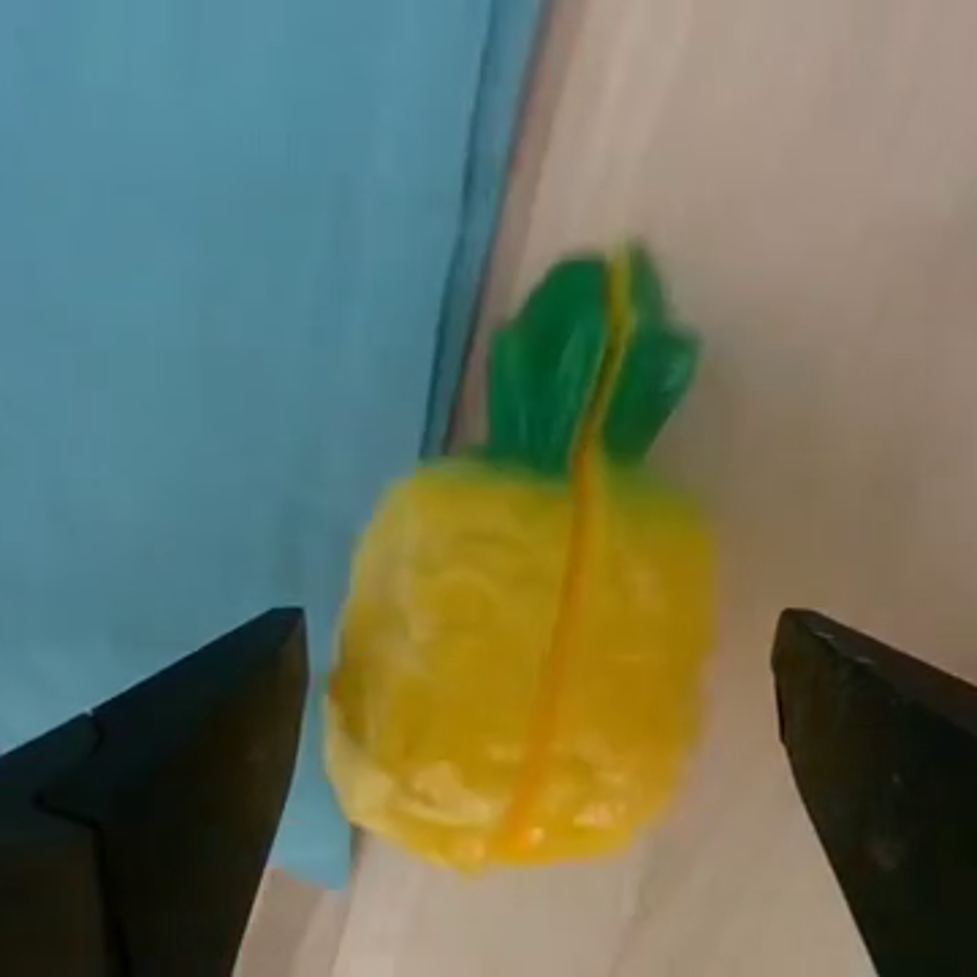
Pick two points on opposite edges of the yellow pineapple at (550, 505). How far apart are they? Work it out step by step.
Real size: about 7.7 cm
Edge pixels: (483, 868), (598, 254)
Size in the image = sqrt((598 - 483)^2 + (868 - 254)^2) = 625 px
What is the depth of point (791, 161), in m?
0.12
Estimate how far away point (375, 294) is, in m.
0.13
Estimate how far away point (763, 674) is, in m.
0.13
